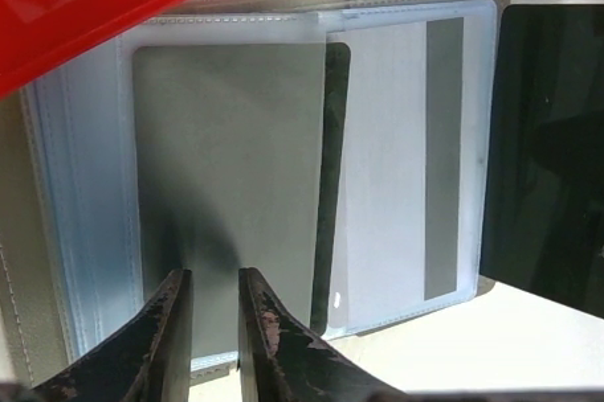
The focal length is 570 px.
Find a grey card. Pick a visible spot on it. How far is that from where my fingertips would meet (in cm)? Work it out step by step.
Where the fingertips would meet: at (213, 281), depth ~ 14.9 cm
Grey card: at (229, 98), depth ~ 13.7 cm
Forward = object depth - fingertip depth = 13.7 - 14.9 = -1.2 cm
Right of the fingertips ~ 0.4 cm
Down from the fingertips ~ -4.5 cm
Total distance = sqrt(forward**2 + right**2 + down**2) = sqrt((-1.2)**2 + 0.4**2 + (-4.5)**2) = 4.7 cm
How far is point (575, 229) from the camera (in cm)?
16.0
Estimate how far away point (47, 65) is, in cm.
9.8
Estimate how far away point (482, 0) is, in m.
0.159
